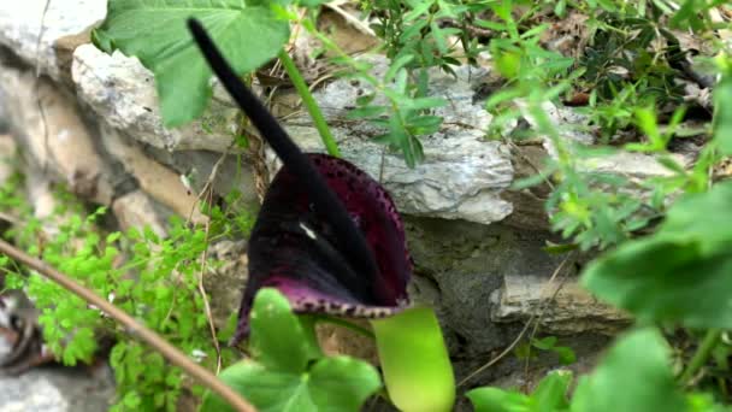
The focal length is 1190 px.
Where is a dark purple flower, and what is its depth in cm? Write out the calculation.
Location: (318, 224)
Edges: (193, 19), (371, 316)
Size in pixels = √((371 − 193)² + (316 − 19)²) = 346 px
Real size ≈ 19.8 cm
Depth = focal length × real size / size in pixels = 1190 × 19.8 / 346 = 68.1 cm
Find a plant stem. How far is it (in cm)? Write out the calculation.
Location: (310, 104)
Edges: (282, 49), (338, 157)
Size in pixels = √((338 − 282)² + (157 − 49)²) = 122 px
Real size ≈ 7.3 cm
Depth = focal length × real size / size in pixels = 1190 × 7.3 / 122 = 71.2 cm
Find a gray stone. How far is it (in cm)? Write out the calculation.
Location: (141, 104)
Edges: (71, 68), (230, 145)
Size in pixels = √((230 − 71)² + (145 − 68)²) = 177 px
Real size ≈ 13.0 cm
Depth = focal length × real size / size in pixels = 1190 × 13.0 / 177 = 87.4 cm
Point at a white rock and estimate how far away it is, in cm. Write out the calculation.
Location: (446, 152)
Edges: (289, 118), (511, 181)
Size in pixels = √((511 − 289)² + (181 − 118)²) = 231 px
Real size ≈ 14.6 cm
Depth = focal length × real size / size in pixels = 1190 × 14.6 / 231 = 75.2 cm
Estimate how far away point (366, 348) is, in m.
0.82
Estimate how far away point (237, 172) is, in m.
0.86
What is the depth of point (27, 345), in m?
1.13
